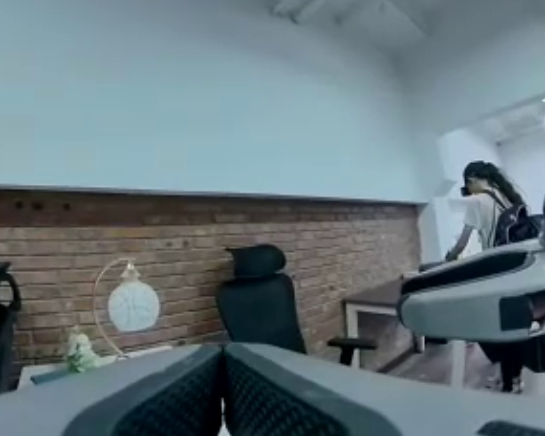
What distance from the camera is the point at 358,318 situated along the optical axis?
6.565 feet

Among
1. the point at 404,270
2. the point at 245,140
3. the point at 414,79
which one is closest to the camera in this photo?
the point at 245,140

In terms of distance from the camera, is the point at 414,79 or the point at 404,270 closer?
the point at 404,270

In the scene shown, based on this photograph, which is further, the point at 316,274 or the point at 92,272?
the point at 316,274

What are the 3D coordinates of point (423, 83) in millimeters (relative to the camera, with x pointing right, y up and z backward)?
(1665, 1421, -2814)

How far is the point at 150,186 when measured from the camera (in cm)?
109.1

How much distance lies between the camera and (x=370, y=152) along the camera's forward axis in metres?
2.227

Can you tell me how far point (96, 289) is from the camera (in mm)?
1015

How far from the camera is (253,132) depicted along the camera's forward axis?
1480 millimetres

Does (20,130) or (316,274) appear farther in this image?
(316,274)

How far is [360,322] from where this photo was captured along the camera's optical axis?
2.042 metres

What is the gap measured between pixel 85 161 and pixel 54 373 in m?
0.777

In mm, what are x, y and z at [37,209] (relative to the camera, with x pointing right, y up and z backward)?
(-916, 27, -897)

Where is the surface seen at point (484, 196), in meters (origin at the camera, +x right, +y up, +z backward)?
(1.387, 0.129, -1.704)

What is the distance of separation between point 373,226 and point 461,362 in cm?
123.6

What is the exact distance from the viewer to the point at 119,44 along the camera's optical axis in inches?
41.14

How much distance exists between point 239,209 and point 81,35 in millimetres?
1150

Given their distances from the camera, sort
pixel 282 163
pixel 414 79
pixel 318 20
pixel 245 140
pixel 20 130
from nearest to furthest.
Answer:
pixel 20 130 → pixel 245 140 → pixel 282 163 → pixel 318 20 → pixel 414 79

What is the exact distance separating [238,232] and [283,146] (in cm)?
55.8

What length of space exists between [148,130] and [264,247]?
0.780 m

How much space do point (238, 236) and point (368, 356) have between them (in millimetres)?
1484

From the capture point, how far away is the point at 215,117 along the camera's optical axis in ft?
4.386

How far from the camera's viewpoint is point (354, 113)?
217.1cm
